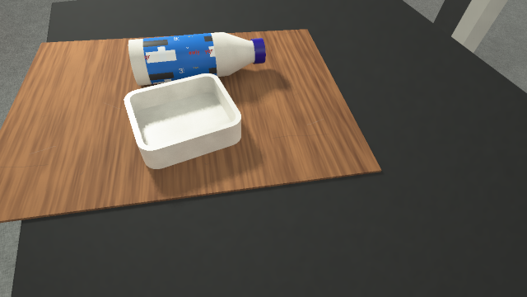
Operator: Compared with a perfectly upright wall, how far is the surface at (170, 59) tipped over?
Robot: Approx. 34°
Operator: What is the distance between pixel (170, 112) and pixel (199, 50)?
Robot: Approx. 8 centimeters
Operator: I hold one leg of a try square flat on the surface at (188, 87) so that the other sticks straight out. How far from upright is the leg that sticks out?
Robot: Approx. 90°
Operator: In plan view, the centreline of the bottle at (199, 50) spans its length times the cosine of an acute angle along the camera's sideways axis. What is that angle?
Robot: Approx. 14°
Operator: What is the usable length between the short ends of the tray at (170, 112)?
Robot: Approx. 9 centimeters
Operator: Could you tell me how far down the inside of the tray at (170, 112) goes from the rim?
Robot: Approx. 2 centimeters
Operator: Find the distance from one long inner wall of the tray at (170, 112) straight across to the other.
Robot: Approx. 8 centimeters
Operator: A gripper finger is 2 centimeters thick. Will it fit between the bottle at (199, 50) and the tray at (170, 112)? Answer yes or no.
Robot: No
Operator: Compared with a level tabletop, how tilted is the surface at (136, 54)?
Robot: Approx. 36°
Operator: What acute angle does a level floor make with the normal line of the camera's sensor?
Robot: Approx. 50°
